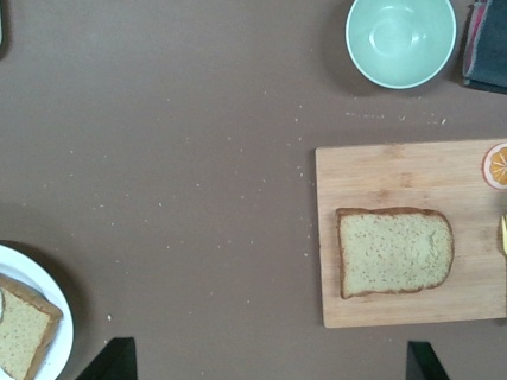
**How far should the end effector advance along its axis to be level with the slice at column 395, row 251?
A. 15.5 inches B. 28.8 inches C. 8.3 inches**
A

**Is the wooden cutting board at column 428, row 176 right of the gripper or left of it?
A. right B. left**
A

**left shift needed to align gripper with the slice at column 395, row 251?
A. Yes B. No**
B

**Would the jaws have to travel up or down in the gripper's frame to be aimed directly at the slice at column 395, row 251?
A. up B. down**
B

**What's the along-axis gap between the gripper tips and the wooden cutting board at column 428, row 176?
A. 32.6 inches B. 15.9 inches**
B

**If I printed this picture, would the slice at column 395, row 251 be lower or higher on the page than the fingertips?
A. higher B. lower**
A

